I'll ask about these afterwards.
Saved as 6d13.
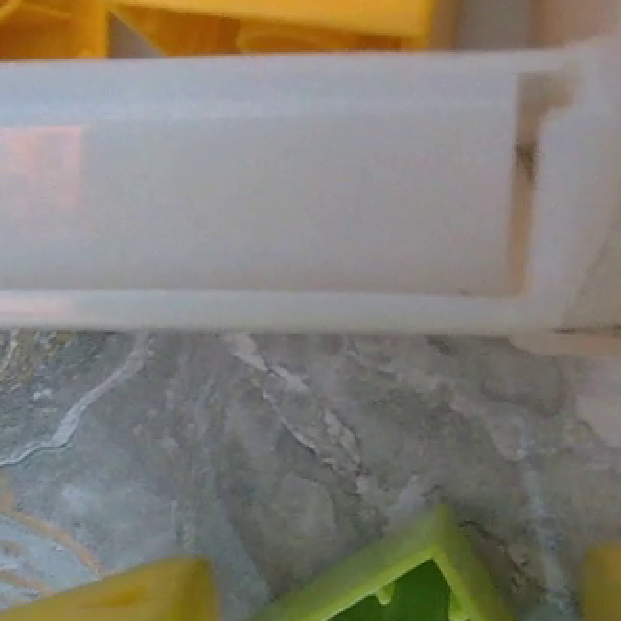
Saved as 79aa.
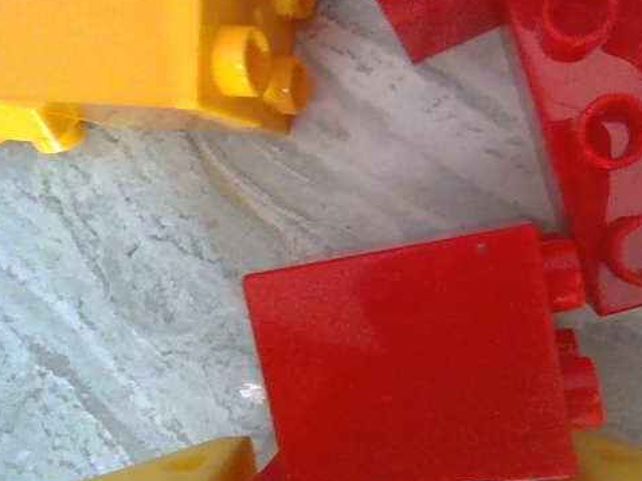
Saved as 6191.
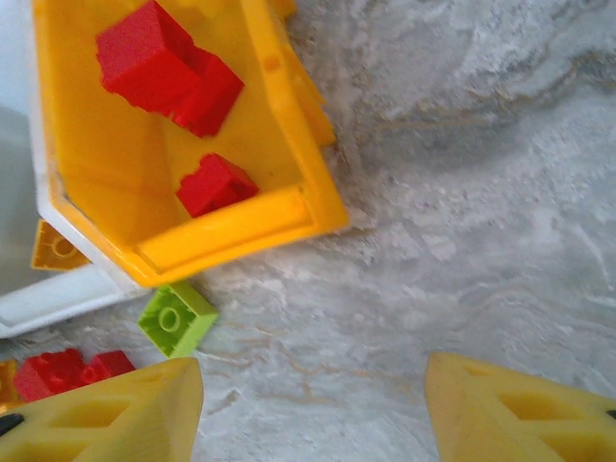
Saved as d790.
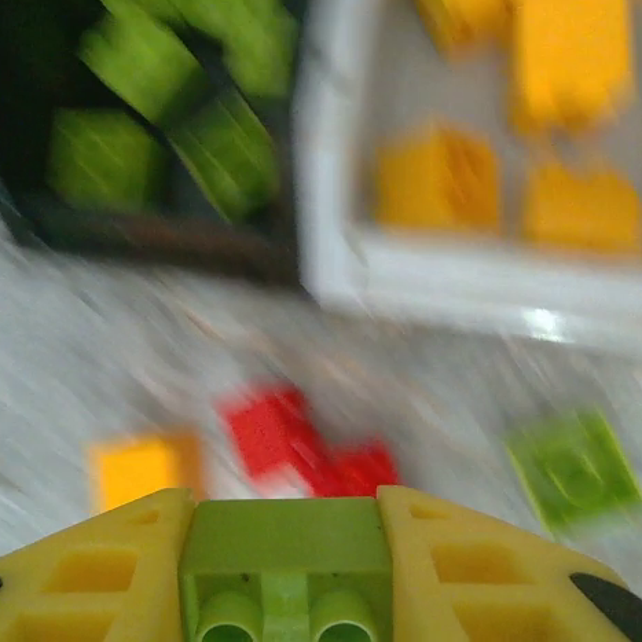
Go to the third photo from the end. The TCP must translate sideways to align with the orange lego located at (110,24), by 3.8 cm to the left.
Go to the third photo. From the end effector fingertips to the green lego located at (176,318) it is 14.4 cm.
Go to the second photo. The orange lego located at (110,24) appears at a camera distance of 6.8 cm.
